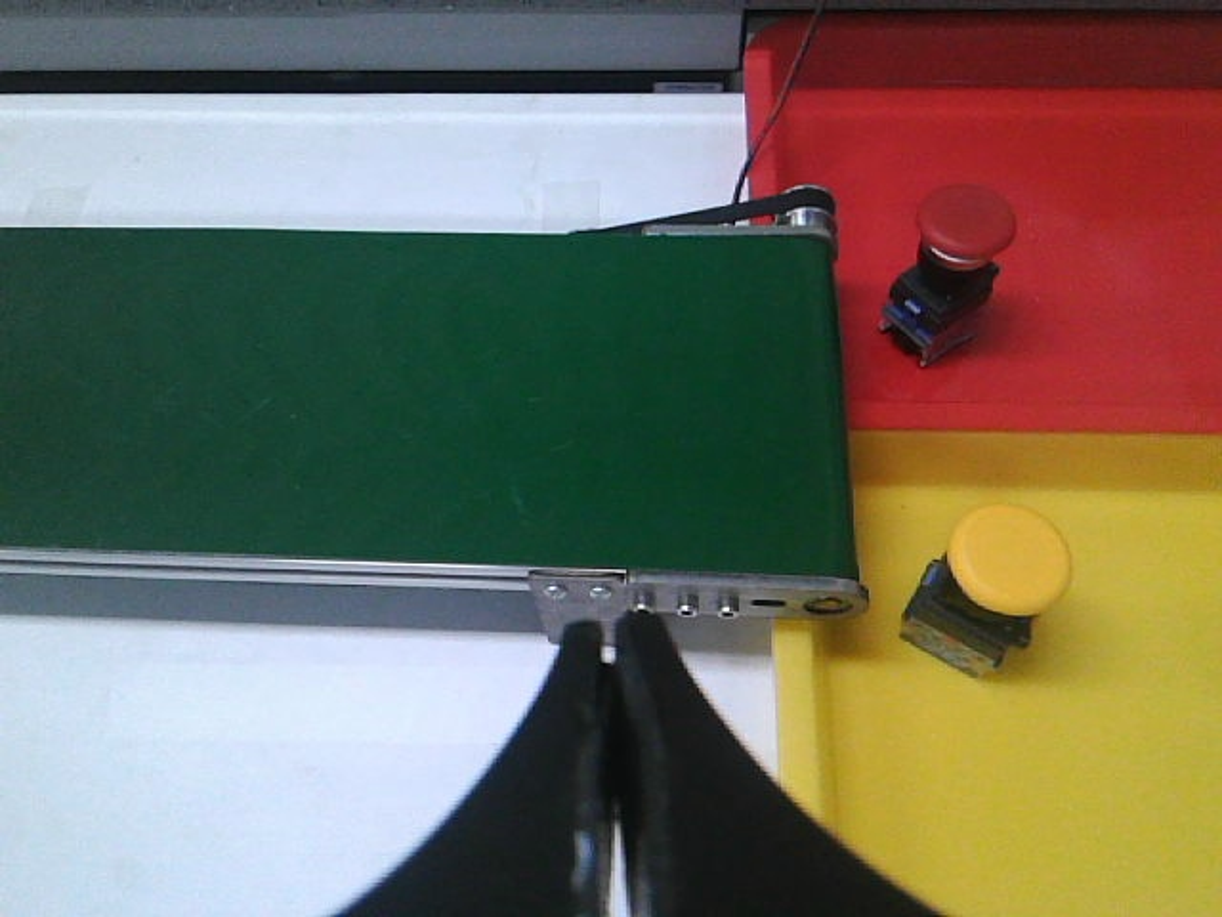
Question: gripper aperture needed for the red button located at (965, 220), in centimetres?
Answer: Approximately 3.6 centimetres.

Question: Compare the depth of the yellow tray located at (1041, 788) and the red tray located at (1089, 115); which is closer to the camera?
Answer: Pretty sure it's the yellow tray.

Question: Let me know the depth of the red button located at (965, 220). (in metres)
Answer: 0.371 metres.

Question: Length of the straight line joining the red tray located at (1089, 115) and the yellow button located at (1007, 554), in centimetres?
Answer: Around 31.7 centimetres, point to point.

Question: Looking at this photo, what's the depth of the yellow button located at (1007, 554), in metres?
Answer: 0.302 metres, roughly.

